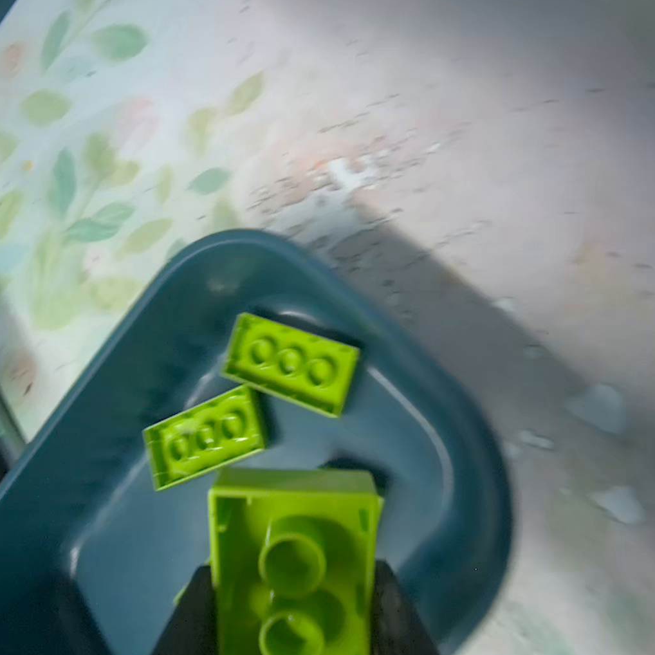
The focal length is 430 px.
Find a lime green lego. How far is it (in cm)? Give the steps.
Location: (295, 522)
Edge pixels: (214, 587), (372, 587)
Apparent span = 372 − 214 = 158 px
Physical span ≈ 2.9 cm
Depth = focal length × physical span ÷ apparent span = 430 × 2.9 ÷ 158 = 7.9 cm
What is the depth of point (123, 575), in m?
0.243
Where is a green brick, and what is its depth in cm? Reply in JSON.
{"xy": [205, 439], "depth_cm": 22.6}
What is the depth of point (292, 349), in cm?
21.2
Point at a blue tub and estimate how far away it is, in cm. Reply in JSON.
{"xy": [76, 559], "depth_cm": 25.3}
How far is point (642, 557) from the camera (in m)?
0.166
